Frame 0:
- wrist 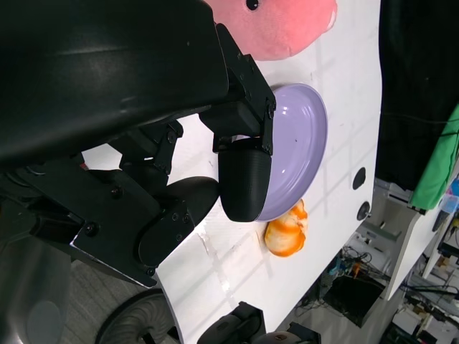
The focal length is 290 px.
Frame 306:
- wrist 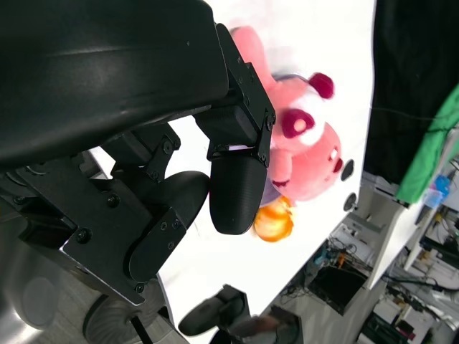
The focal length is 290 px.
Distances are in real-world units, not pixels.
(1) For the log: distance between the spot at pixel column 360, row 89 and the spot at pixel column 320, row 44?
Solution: 7 inches
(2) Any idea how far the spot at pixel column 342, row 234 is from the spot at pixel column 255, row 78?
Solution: 93 inches
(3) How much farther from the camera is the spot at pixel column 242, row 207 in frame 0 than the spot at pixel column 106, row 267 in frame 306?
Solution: 2 inches
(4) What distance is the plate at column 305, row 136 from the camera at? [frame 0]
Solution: 17 inches
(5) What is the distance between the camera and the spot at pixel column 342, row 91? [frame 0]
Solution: 19 inches
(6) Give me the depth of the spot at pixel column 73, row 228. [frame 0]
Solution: 3 inches
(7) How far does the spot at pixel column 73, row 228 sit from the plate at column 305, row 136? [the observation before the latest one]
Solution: 16 inches
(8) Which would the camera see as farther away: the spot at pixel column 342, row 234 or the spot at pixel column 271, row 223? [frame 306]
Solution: the spot at pixel column 342, row 234
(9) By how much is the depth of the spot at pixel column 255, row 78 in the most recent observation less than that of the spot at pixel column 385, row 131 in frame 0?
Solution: 29 inches
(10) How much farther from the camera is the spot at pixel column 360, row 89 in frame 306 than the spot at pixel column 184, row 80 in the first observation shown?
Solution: 19 inches
